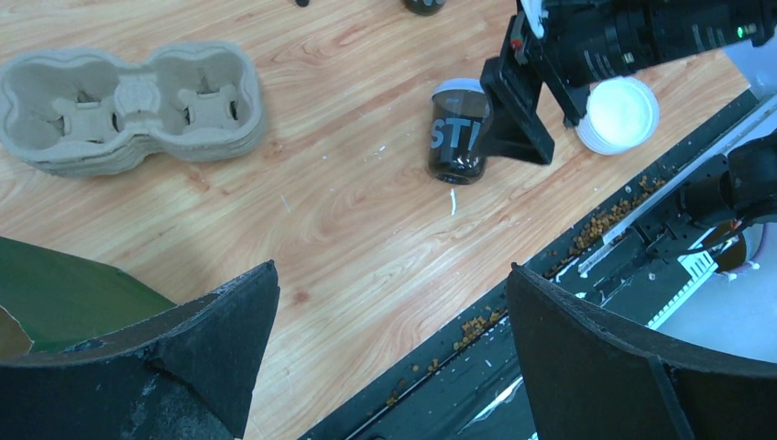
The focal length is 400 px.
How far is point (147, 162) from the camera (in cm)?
42.2
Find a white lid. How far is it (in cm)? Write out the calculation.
Position in the image: (618, 124)
Opposite edges: (606, 154), (635, 80)
Span in the image = √((635 - 606)² + (154 - 80)²) = 79 px
Real span ≈ 10.1 cm
Depth = focal length · real span / span in the image = 400 · 10.1 / 79 = 51.1 cm
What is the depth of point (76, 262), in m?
0.301
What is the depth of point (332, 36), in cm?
50.2
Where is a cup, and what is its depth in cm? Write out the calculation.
Position in the image: (457, 167)
Opposite edges: (456, 183), (460, 78)
Span in the image = √((460 - 456)² + (183 - 78)²) = 105 px
Real span ≈ 11.4 cm
Depth = focal length · real span / span in the image = 400 · 11.4 / 105 = 43.4 cm
